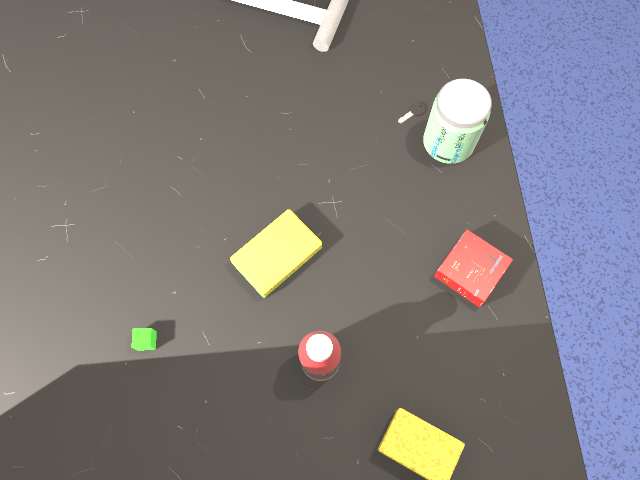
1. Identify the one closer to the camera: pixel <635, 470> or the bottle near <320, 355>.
the bottle near <320, 355>
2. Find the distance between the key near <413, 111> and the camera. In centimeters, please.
88.0 centimetres
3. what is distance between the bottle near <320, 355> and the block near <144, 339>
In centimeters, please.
24.8 centimetres
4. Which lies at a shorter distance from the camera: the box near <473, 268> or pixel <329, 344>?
pixel <329, 344>
